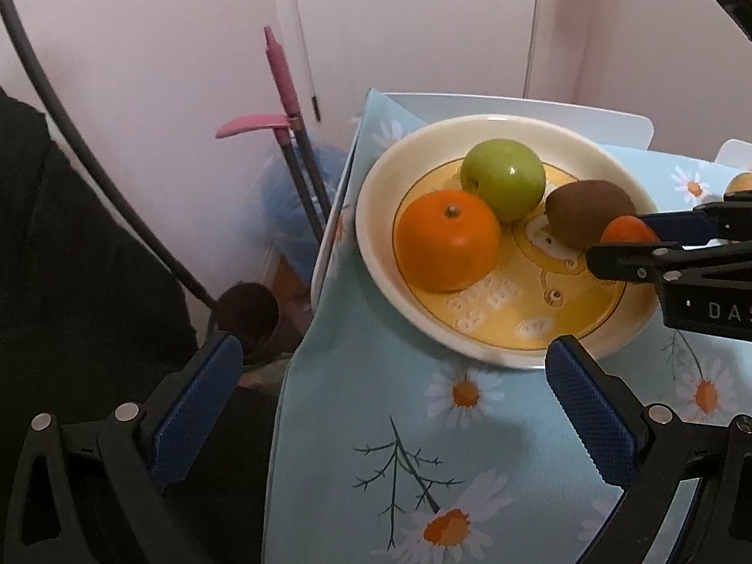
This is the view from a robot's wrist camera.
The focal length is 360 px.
Question: In an unmirrored copy of the camera image, which side of the brown kiwi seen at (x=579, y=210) would the orange seen at (x=449, y=235) appear on: right or left?
A. left
B. right
Answer: A. left

Question: Would the brown kiwi have to move rightward in the image to sit directly above or below the orange seen at (x=449, y=235)?
A. no
B. yes
Answer: A. no

